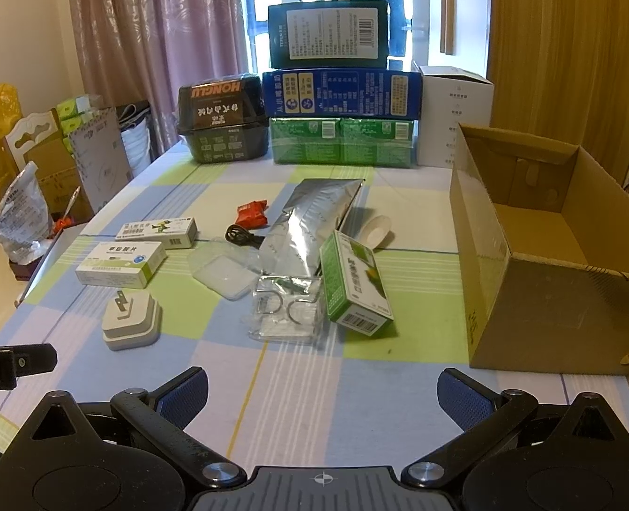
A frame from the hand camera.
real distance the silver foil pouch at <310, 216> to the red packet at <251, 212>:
11.5 centimeters
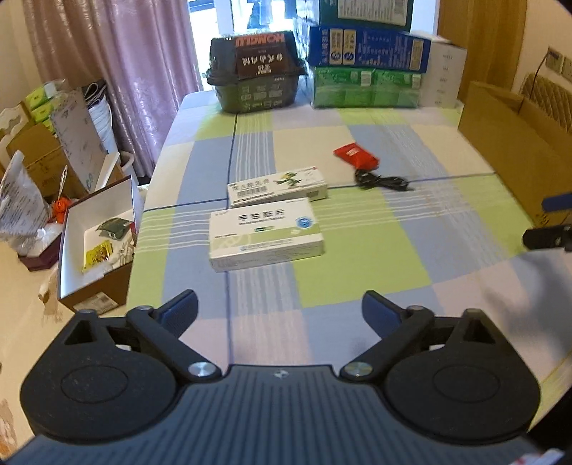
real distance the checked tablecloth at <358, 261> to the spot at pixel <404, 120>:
39.4 centimeters
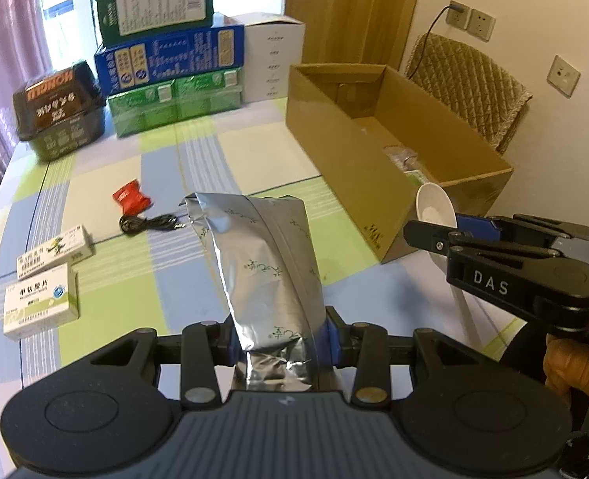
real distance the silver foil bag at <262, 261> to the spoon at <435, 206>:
15.3 centimeters
